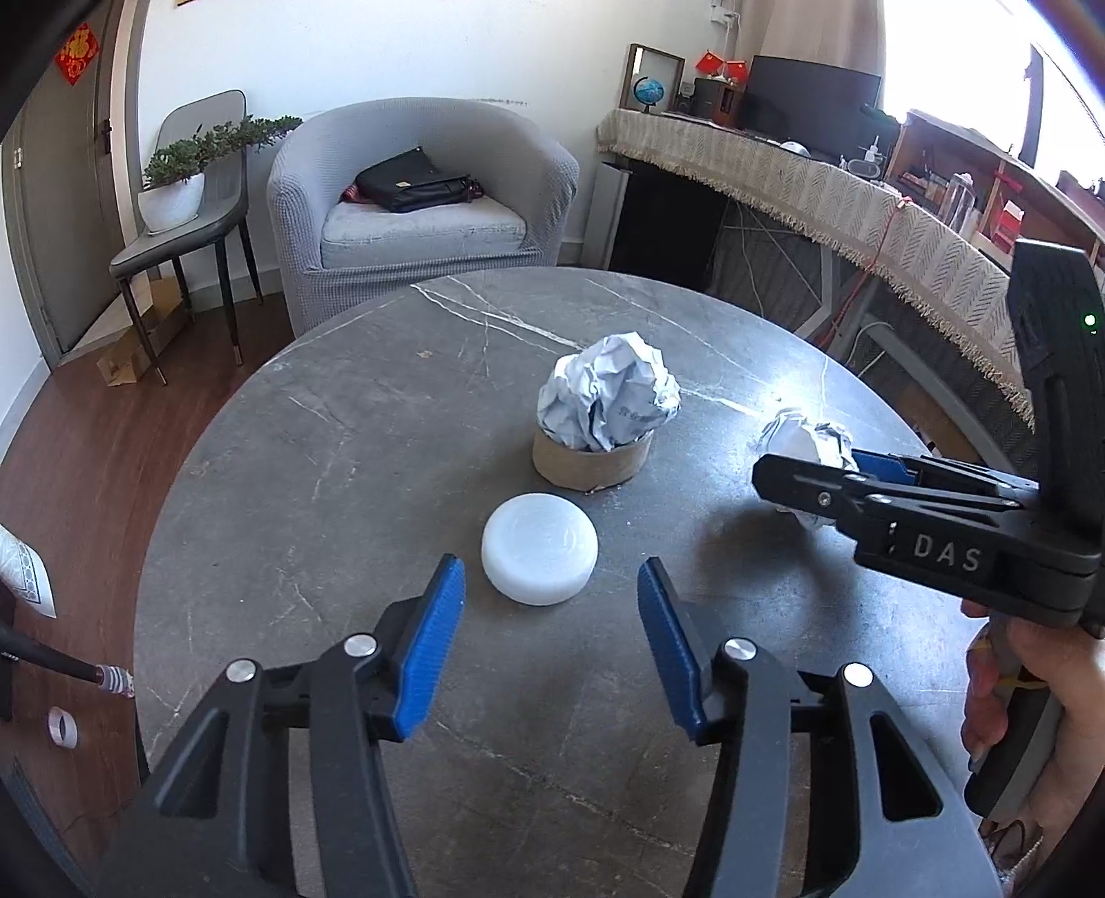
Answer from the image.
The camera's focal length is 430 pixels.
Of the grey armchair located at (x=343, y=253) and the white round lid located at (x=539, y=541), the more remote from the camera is the grey armchair.
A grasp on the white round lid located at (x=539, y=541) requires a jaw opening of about 1.5 inches.
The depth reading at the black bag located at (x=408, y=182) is 35.3 inches.
